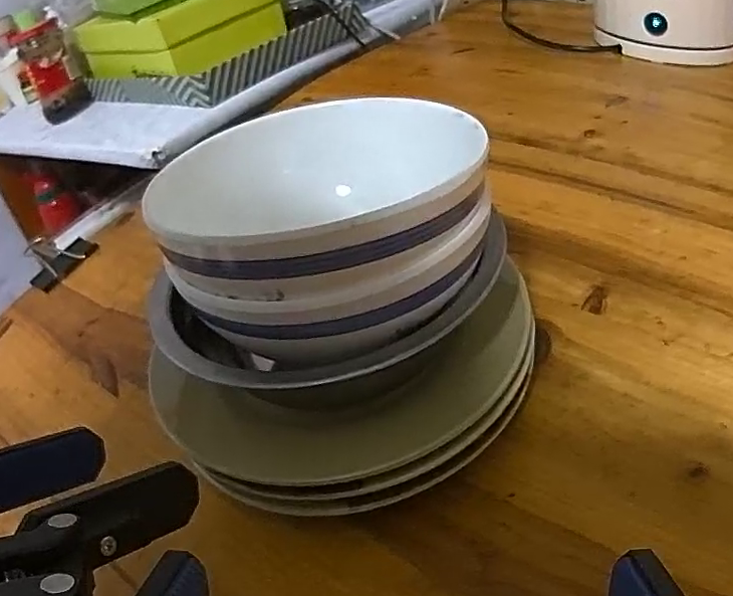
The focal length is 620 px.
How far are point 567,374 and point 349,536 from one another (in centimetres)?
10.6

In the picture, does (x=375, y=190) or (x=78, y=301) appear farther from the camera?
(x=78, y=301)

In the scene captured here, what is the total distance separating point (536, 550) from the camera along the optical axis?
0.597 feet

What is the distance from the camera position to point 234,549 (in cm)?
20.7

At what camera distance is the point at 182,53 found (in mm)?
577

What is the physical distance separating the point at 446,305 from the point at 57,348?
9.94 inches

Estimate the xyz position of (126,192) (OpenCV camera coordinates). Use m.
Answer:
(-0.435, -0.201, 1.057)

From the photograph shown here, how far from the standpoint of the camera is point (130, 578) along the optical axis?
0.205 m

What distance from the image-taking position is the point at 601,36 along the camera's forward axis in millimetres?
518

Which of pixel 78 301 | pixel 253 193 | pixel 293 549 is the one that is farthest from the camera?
pixel 78 301

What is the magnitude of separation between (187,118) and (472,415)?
1.600 ft

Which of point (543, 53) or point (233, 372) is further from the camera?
point (543, 53)

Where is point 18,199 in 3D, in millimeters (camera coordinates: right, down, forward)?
(-669, -211, 1051)

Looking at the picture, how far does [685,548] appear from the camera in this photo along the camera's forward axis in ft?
0.553

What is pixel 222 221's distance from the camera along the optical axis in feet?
0.702

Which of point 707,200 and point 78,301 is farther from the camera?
point 78,301

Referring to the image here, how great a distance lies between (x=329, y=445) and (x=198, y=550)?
0.230 ft

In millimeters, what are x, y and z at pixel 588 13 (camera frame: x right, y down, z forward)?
(241, -329, 614)

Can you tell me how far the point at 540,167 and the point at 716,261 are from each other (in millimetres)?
128

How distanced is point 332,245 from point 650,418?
0.138m

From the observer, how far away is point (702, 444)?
0.196m

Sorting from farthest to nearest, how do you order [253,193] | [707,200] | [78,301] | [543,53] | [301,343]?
1. [543,53]
2. [78,301]
3. [707,200]
4. [253,193]
5. [301,343]

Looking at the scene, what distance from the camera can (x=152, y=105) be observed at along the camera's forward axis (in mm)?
645
